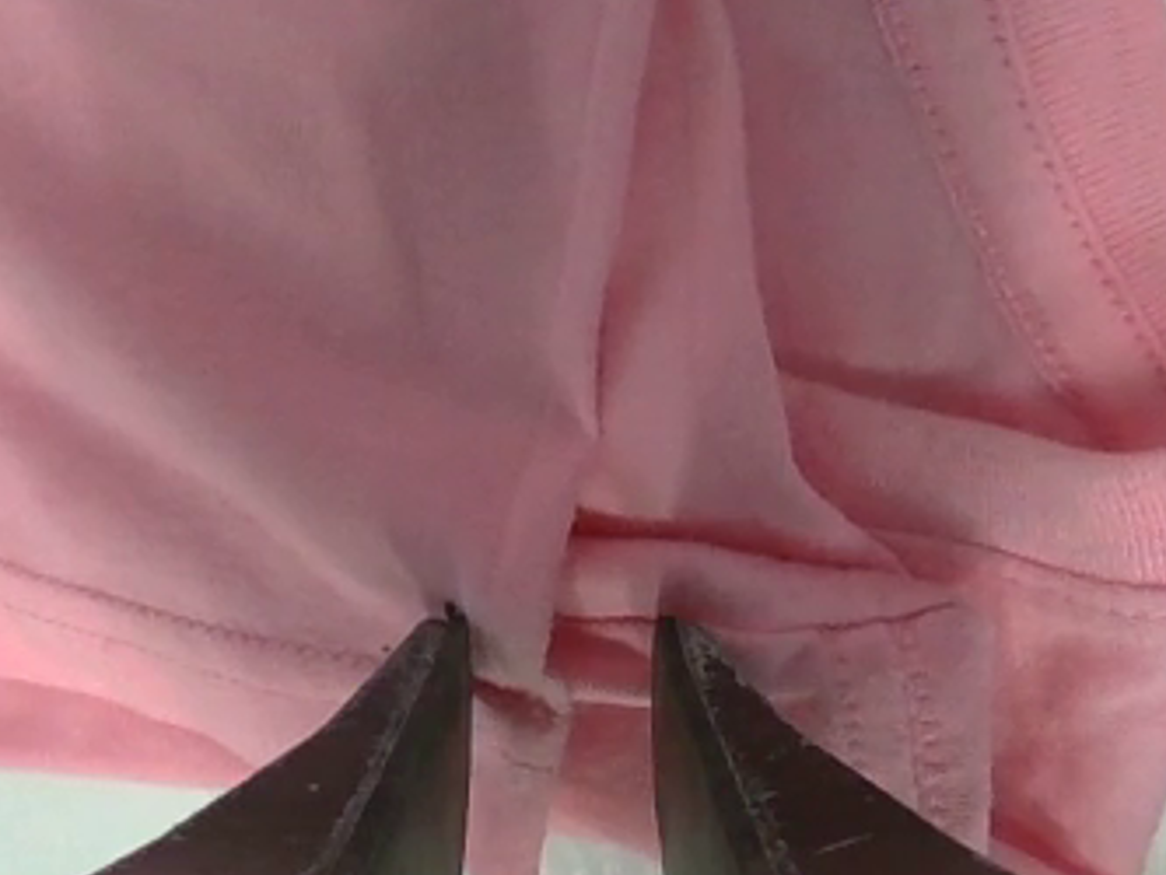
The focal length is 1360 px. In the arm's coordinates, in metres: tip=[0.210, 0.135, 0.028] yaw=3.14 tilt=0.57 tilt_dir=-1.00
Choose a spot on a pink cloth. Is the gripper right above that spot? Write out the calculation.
Pink cloth: pixel (138, 173)
Going straight down, the gripper lands at: (564, 648)
Error right in the picture ~ -0.050 m
Error up in the picture ~ 0.049 m
Picture right, in the arm's axes = (cos(yaw), sin(yaw)) = (cos(3.14), sin(3.14)) = (-1.000, 0.002)
Picture up, in the arm's axes = (-sin(yaw), cos(yaw)) = (-0.002, -1.000)
Move = error right * picture right + error up * picture up = -0.050 * (-1.000, 0.002) + 0.049 * (-0.002, -1.000) = (0.050, -0.049) m
Target = tip + move = (0.210, 0.135) + (0.050, -0.049) = (0.260, 0.086) m
Length of the move = sqrt(0.050**2 + (-0.049)**2) = 0.070 m
Lined up (within 0.02 m)? 0.070 >= 0.02, so no
